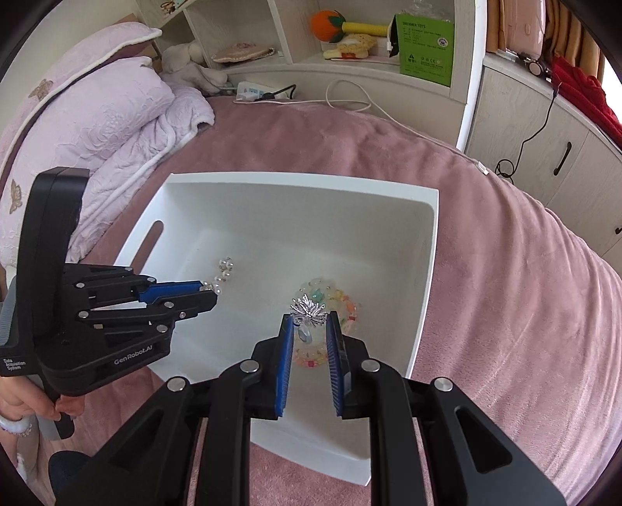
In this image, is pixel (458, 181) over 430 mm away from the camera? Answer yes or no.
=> No
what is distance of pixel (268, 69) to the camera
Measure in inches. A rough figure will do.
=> 18 in
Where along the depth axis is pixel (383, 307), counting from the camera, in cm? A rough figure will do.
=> 21 cm
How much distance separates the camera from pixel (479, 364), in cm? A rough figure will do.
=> 16 cm
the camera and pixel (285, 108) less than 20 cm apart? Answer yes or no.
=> No
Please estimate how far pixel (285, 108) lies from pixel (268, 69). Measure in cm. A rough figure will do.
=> 21 cm
